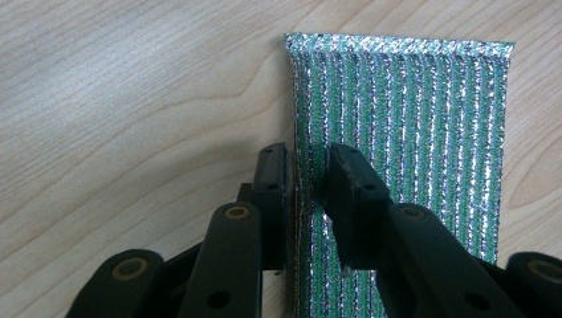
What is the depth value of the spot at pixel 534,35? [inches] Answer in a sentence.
From the viewpoint of this photo, the spot at pixel 534,35 is 5.4 in away.
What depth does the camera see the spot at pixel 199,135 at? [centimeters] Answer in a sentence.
The camera is separated from the spot at pixel 199,135 by 11.5 cm.
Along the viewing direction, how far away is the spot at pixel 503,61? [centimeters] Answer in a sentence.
Measured from the camera, the spot at pixel 503,61 is 11.1 cm away.
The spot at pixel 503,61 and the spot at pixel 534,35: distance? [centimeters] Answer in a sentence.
Going straight from the spot at pixel 503,61 to the spot at pixel 534,35 covers 5.0 cm.
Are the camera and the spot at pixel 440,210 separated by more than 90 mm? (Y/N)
Y
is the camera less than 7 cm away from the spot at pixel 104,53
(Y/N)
N
